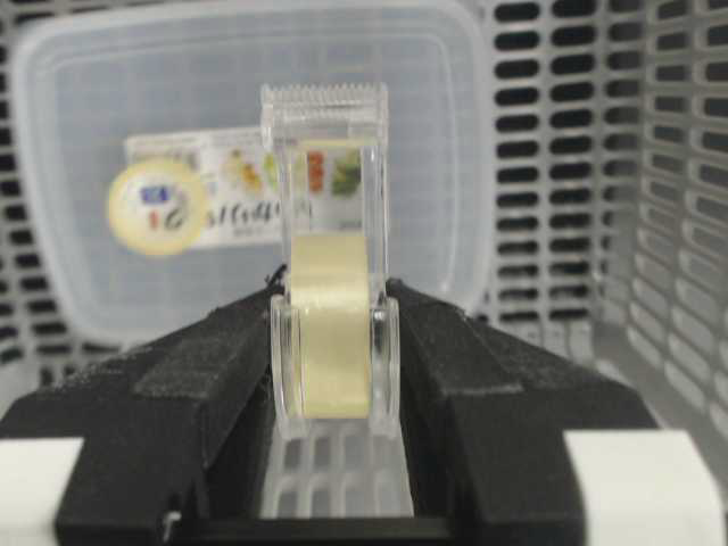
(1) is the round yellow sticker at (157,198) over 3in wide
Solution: no
